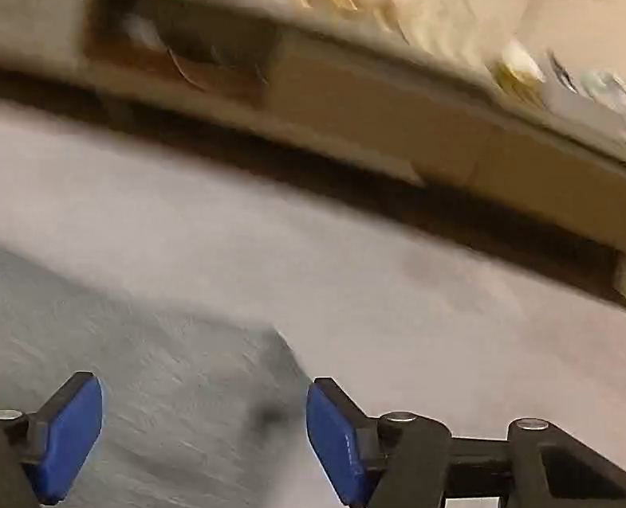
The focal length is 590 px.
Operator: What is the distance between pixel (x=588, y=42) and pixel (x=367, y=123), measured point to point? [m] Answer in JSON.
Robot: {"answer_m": 0.82}
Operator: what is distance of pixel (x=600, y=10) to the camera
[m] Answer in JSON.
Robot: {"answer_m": 1.56}
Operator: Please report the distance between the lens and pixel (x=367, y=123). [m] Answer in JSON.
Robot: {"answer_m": 1.44}
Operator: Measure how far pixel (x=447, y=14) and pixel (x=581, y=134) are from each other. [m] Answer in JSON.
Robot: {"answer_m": 0.48}
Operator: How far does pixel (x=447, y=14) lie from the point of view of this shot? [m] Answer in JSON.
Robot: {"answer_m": 1.50}
